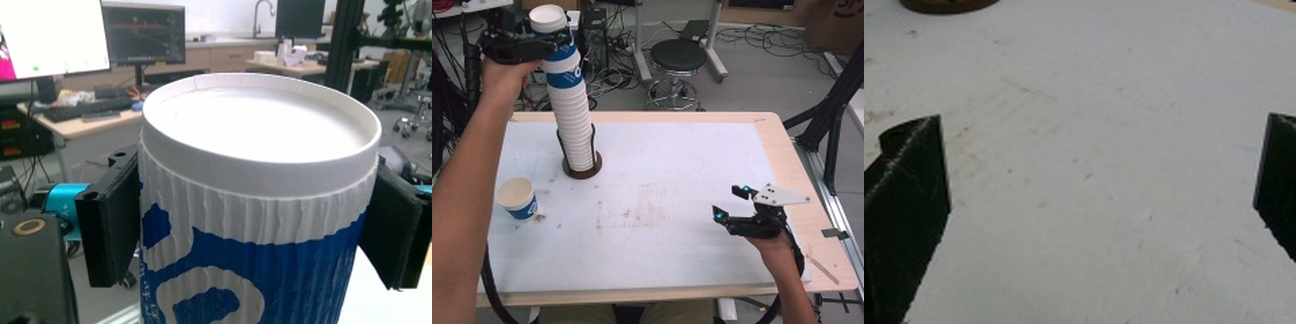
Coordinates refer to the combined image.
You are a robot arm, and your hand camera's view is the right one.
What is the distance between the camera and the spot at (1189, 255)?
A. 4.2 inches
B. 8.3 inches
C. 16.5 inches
B.
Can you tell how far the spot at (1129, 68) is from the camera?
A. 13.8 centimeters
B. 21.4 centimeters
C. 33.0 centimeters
C.
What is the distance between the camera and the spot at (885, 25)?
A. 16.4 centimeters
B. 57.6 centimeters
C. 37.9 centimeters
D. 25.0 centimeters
C.
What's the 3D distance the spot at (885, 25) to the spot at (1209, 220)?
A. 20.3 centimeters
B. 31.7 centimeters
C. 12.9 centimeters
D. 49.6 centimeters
B.
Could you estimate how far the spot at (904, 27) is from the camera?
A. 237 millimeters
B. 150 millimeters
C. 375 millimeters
C.
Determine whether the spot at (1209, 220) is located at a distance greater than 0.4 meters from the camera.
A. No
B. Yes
A.
